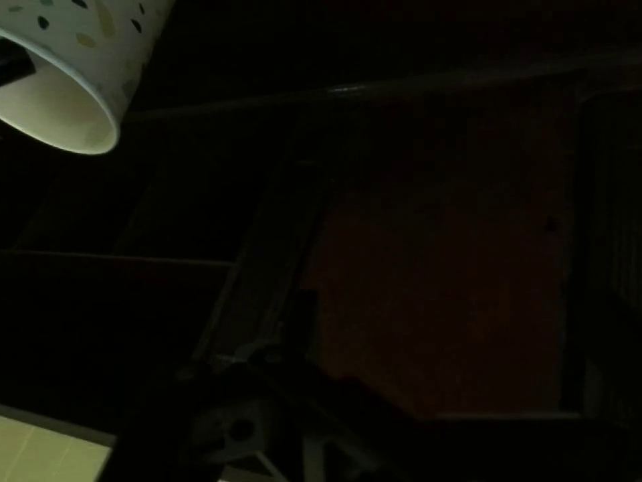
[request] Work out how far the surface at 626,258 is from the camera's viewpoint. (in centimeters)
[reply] The depth is 22.2 cm.
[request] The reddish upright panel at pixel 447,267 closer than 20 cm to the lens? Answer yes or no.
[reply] No.
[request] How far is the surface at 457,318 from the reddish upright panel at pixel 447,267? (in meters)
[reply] Roughly 0.031 m in a straight line.
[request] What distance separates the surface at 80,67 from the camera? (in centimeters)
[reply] Maybe 24.9 cm.
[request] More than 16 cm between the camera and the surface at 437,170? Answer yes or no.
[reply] Yes.
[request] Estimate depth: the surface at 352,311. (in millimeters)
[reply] Approximately 273 mm.
